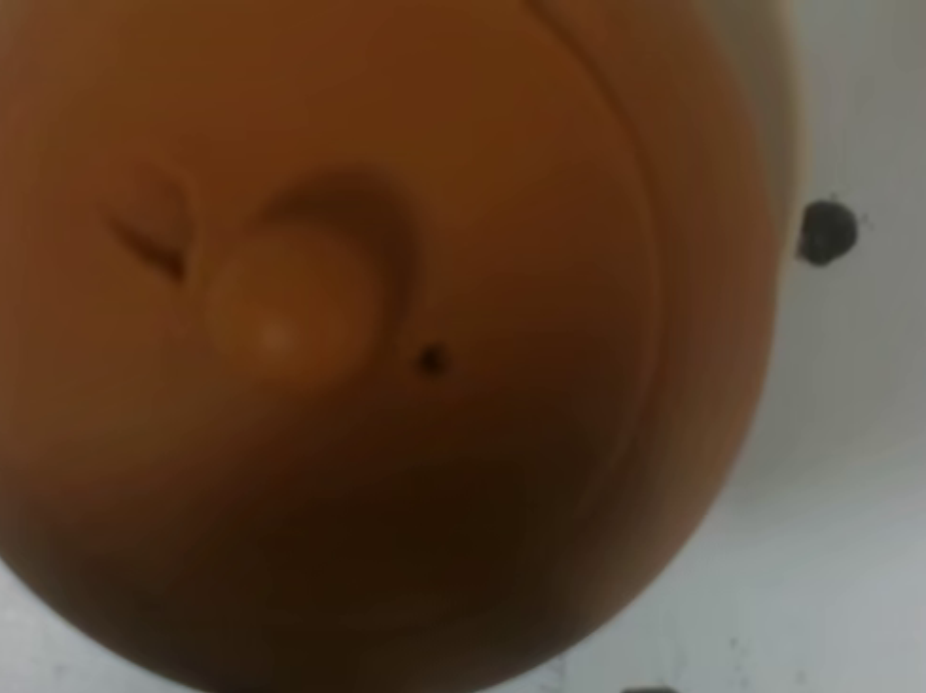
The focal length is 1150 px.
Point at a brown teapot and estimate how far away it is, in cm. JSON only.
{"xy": [336, 326], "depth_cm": 8.8}
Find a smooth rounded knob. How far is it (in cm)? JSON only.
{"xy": [298, 298], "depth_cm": 8.7}
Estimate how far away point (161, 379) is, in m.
0.093
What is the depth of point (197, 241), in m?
0.090
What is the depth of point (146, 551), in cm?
9.9
